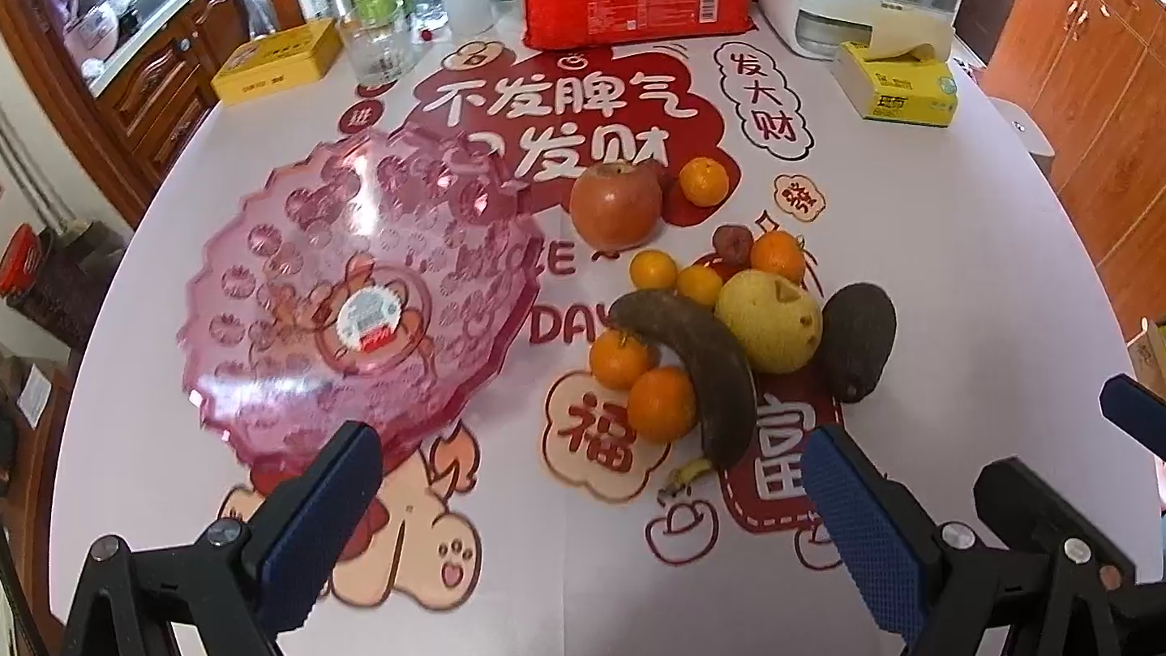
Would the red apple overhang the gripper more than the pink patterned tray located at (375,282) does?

No

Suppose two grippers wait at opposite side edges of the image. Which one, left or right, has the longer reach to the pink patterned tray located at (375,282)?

Right

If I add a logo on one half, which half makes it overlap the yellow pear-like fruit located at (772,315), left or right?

Right

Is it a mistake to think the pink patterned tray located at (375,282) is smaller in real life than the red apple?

Yes

